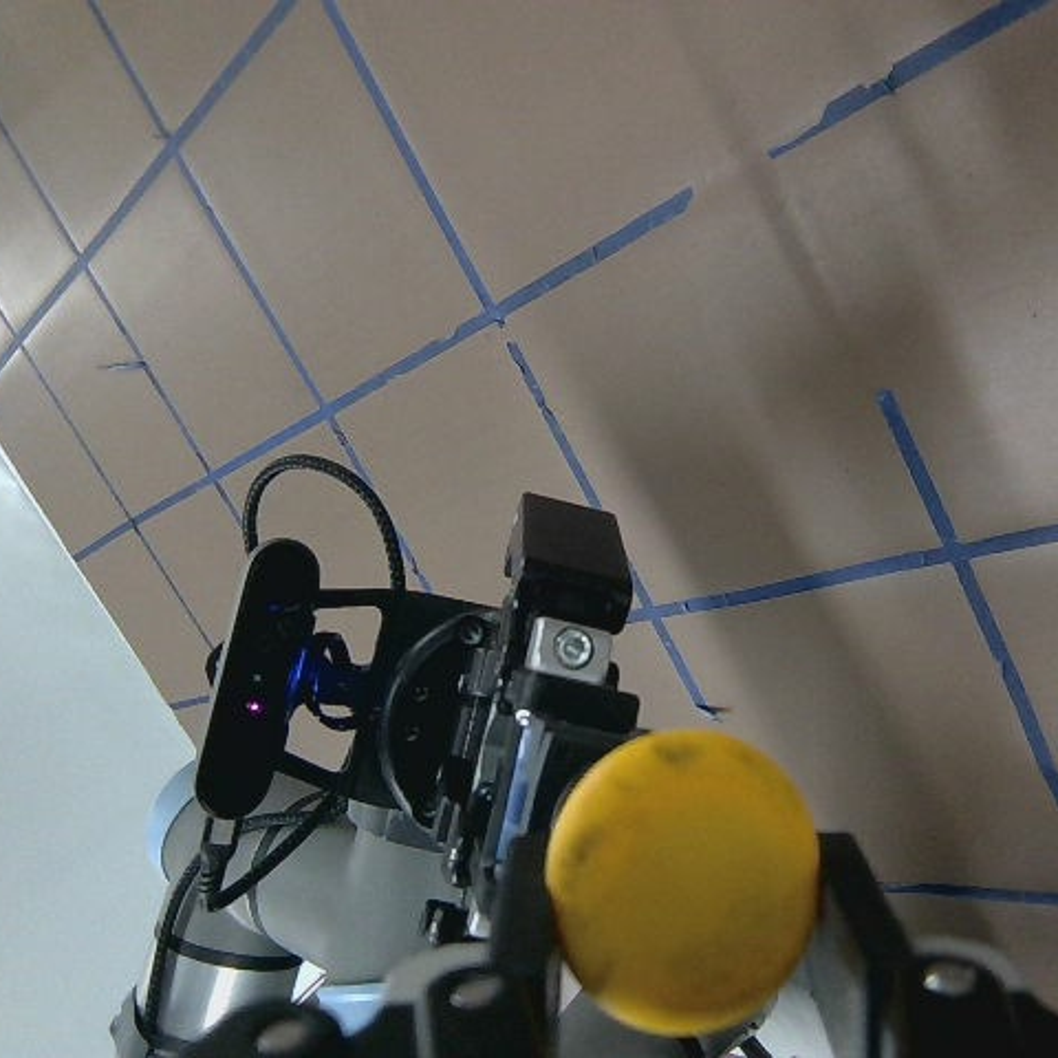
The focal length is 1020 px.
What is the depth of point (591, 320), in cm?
64.1
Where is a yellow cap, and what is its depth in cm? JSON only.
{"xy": [686, 882], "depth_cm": 13.8}
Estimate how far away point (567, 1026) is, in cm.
40.8
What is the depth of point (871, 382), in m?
0.548
